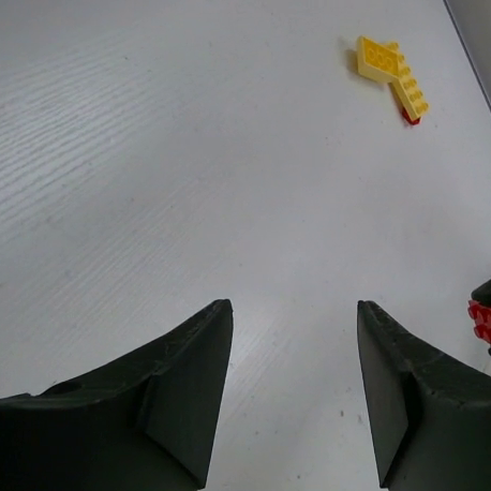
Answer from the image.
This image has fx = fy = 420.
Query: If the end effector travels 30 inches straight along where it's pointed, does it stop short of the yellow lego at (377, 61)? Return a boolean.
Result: False
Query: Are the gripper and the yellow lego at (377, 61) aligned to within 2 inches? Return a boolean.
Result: False
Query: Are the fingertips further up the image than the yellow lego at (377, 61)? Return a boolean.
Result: False
